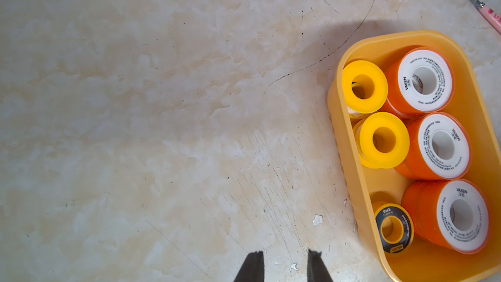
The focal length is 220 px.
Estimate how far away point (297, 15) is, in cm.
29.7
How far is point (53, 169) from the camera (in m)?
0.232
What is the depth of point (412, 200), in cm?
26.0
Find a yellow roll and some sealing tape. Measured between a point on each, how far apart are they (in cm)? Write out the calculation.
Yellow roll: at (365, 85), depth ≈ 25.8 cm
Sealing tape: at (437, 159), depth ≈ 23.4 cm
Offset in the image plane ≈ 10.4 cm
Depth offset = 25.8 − 23.4 = 2.4 cm
Straight-line distance = √(offset in the image plane² + depth offset²) = √(10.4² + 2.4²) = 10.7 cm
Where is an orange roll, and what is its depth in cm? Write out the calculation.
Position in the image: (420, 79)
Edges: (387, 80), (453, 88)
Size in the image = √((453 − 387)² + (88 − 80)²) = 66 px
Physical size ≈ 7.4 cm
Distance = focal length × physical size / size in the image = 220 × 7.4 / 66 = 24.7 cm
